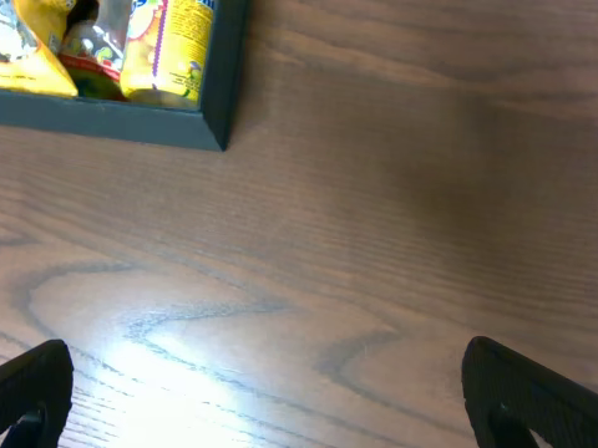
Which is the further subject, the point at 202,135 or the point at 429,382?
the point at 429,382

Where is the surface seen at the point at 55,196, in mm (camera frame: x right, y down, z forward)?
(-186, -21, 291)

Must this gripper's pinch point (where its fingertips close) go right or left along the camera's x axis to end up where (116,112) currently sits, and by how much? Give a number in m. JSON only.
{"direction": "left", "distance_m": 0.099}

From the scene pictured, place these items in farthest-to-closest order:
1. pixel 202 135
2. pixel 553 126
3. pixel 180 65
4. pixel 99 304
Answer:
pixel 553 126, pixel 99 304, pixel 202 135, pixel 180 65

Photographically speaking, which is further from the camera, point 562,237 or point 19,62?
point 562,237

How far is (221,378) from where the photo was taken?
0.280 metres

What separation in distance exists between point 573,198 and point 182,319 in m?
0.290

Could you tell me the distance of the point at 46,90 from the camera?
23.6 cm

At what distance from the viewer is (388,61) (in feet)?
1.019

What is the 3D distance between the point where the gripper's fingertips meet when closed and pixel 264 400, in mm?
205

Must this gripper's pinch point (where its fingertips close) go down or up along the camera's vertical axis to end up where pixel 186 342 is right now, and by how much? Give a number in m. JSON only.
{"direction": "down", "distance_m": 0.050}

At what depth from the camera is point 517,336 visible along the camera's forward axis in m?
0.290

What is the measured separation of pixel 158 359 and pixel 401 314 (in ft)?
0.572

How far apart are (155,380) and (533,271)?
276 millimetres

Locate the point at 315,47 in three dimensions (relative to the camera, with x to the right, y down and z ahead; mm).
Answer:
(12, -135, 310)

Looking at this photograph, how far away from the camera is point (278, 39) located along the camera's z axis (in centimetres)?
31.1

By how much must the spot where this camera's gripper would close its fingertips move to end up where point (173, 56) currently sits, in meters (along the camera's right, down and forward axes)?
(-0.062, -0.130, 0.128)

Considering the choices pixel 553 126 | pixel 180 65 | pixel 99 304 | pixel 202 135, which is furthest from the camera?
pixel 553 126

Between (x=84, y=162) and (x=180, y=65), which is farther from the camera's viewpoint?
(x=84, y=162)

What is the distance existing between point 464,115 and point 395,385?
20.0cm

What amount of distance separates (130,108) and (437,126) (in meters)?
0.214

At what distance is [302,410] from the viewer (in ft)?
0.917

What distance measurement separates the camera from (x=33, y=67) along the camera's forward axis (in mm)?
226

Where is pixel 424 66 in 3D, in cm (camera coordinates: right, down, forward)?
(9.3, -11.8, 31.1)

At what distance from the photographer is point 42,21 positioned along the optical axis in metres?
0.238

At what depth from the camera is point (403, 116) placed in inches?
12.05

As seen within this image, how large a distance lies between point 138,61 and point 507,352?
22.5 cm
